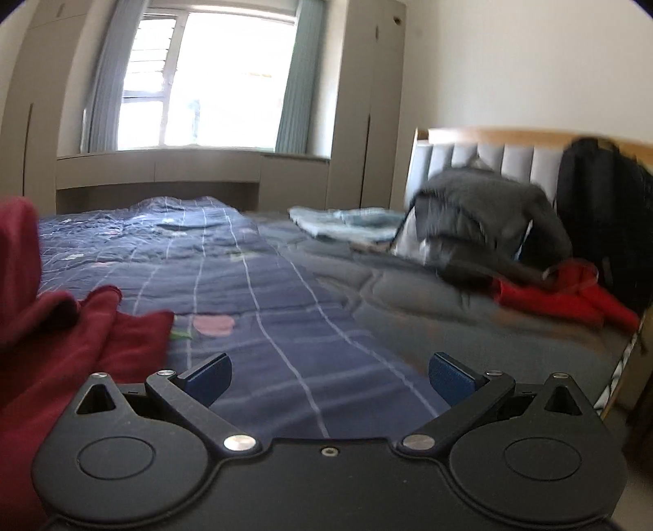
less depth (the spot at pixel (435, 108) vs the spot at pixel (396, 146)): the spot at pixel (435, 108)
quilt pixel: (286, 327)
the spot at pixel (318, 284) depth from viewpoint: 39.0 centimetres
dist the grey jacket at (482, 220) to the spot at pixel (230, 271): 45.2 centimetres
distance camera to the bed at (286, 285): 37.3 centimetres
